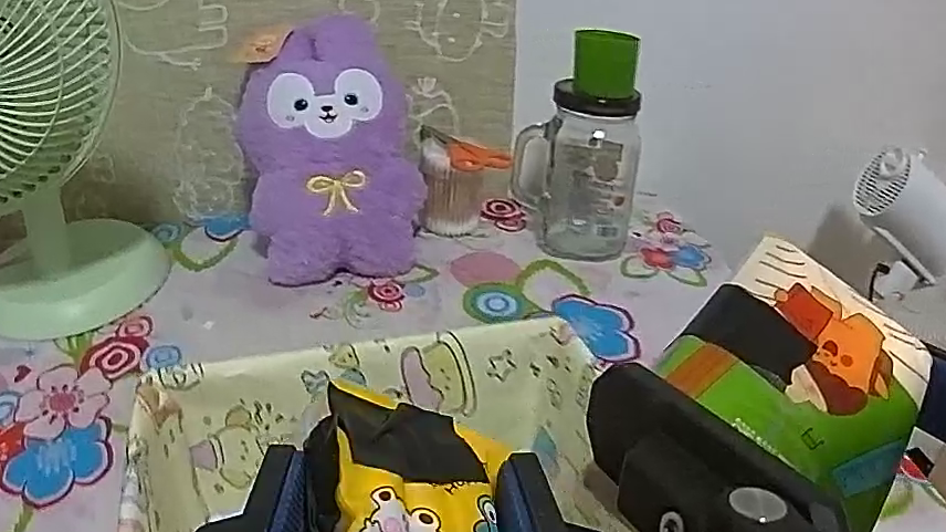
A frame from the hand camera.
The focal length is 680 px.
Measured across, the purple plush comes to 12.3 cm.
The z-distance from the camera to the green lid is 48.1 cm.
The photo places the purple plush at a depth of 51.2 cm.
